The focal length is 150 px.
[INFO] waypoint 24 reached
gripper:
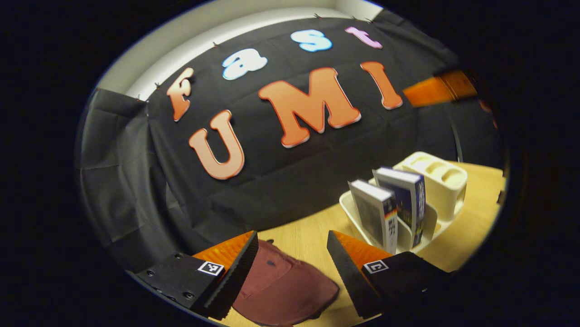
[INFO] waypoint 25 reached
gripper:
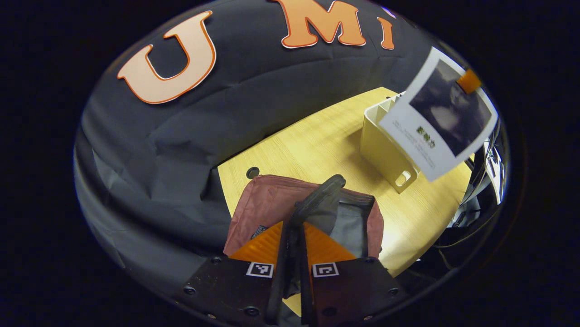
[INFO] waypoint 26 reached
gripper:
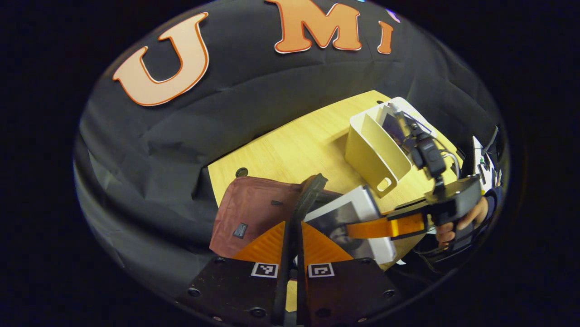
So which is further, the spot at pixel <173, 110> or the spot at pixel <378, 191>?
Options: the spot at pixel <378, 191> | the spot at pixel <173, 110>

the spot at pixel <378, 191>

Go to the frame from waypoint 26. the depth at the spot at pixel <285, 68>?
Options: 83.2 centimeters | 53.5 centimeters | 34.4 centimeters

34.4 centimeters

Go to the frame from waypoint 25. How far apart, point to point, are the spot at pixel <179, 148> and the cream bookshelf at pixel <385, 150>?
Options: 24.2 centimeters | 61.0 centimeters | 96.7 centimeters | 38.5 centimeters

61.0 centimeters

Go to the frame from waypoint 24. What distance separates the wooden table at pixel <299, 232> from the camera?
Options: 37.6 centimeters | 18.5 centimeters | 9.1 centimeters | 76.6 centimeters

37.6 centimeters

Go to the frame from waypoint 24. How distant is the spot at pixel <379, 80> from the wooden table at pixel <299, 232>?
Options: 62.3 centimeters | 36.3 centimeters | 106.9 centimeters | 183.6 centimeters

62.3 centimeters

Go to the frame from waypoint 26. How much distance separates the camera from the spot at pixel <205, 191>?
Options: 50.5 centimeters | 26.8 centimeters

50.5 centimeters

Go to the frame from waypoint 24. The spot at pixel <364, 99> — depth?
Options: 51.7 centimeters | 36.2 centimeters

36.2 centimeters

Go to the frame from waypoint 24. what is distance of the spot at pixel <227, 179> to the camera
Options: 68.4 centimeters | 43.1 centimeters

43.1 centimeters

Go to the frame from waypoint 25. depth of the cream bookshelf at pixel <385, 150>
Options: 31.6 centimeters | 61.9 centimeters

31.6 centimeters

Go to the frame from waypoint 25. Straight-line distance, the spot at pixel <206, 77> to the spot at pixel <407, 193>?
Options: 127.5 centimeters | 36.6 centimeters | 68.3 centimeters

68.3 centimeters

